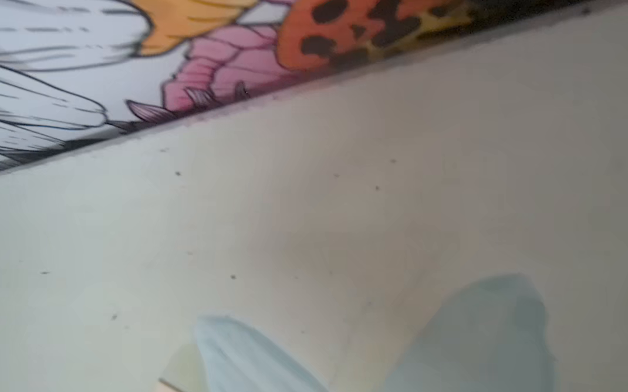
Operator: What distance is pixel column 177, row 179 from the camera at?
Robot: 15.9 cm
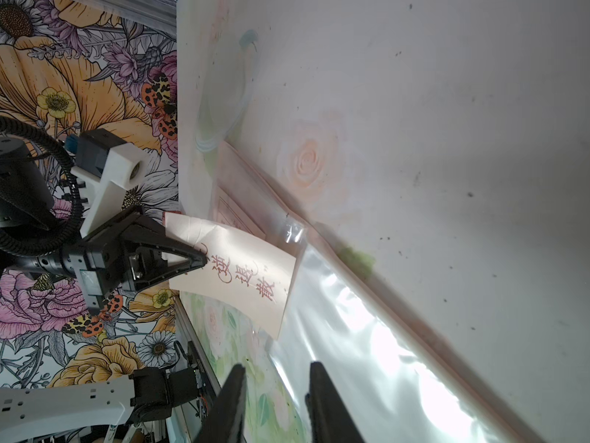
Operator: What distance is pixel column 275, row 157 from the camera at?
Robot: 26.3 cm
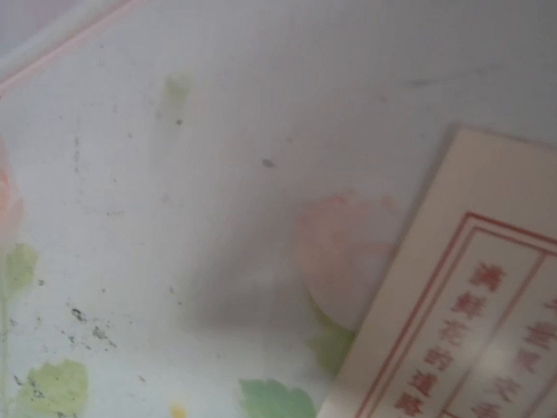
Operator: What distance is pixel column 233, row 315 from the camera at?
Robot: 11.4 cm
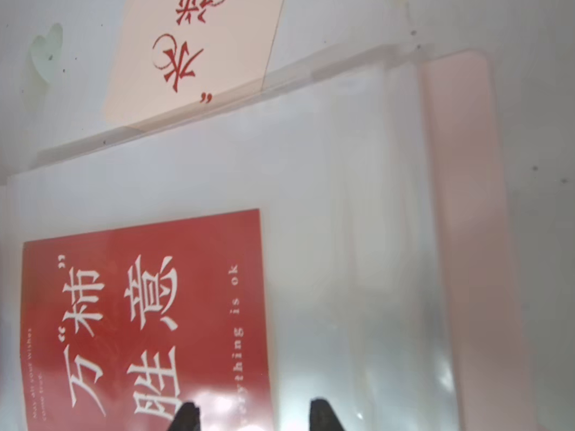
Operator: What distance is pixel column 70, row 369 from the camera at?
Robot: 18.1 cm
